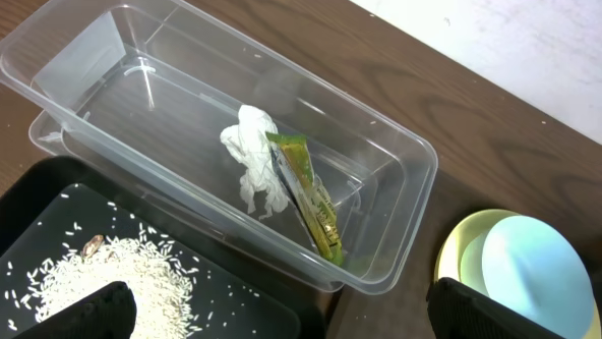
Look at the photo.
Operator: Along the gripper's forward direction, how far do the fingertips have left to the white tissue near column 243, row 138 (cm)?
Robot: approximately 22.6cm
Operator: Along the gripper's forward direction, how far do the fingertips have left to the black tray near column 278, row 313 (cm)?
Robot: approximately 14.4cm
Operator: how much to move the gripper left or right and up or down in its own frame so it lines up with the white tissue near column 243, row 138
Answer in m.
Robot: left 0.033m / down 0.030m
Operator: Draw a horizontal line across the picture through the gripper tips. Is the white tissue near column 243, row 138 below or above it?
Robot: above
